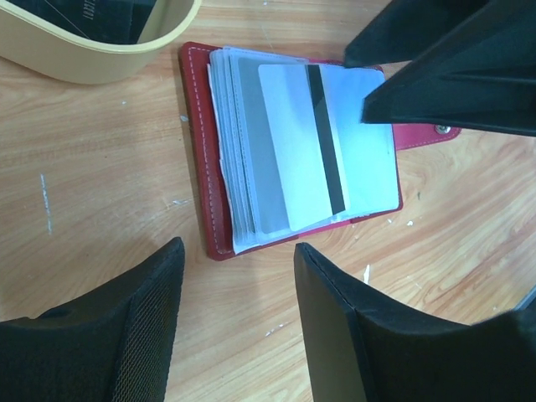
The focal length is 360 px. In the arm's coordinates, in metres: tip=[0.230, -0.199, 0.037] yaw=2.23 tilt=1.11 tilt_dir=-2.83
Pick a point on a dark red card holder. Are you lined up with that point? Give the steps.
Dark red card holder: at (414, 136)
Going straight down, the gripper lands at: (212, 249)
Gap right in the picture ≈ 0.177 m
Gap up in the picture ≈ 0.089 m
Picture right, in the arm's axes = (cos(yaw), sin(yaw)) = (cos(2.23), sin(2.23)) = (-0.612, 0.790)
Picture up, in the arm's axes = (-sin(yaw), cos(yaw)) = (-0.790, -0.612)
Move = gap right × picture right + gap up × picture up = 0.177 × (-0.612, 0.790) + 0.089 × (-0.790, -0.612) = (-0.179, 0.085) m
Target = tip + move = (0.230, -0.199) + (-0.179, 0.085) = (0.051, -0.114) m
Length of the move = √((-0.179)² + 0.085²) = 0.198 m
Lined up (within 0.02 m)? 0.198 ≥ 0.02, so no
